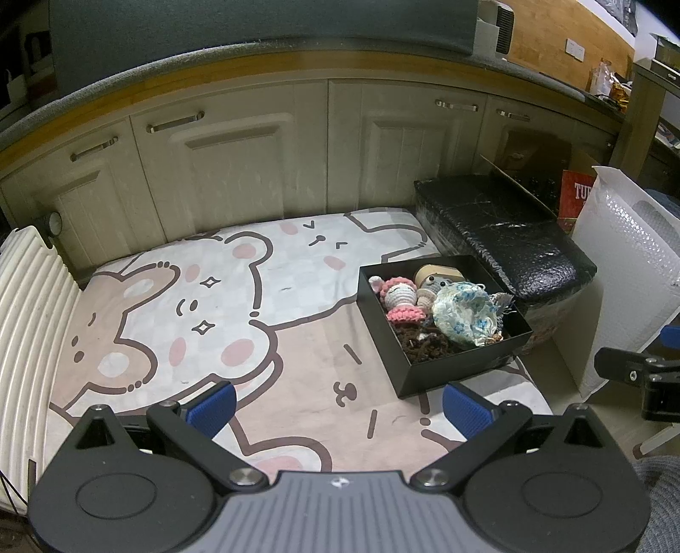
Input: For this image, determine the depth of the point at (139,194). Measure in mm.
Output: 490 millimeters
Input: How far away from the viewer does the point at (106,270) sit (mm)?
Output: 537 millimeters
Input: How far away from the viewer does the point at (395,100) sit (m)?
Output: 0.502 meters
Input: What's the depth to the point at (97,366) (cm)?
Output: 39.3 centimeters
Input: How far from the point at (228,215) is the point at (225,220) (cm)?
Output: 1.2 centimeters
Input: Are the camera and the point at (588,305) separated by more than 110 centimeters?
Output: no
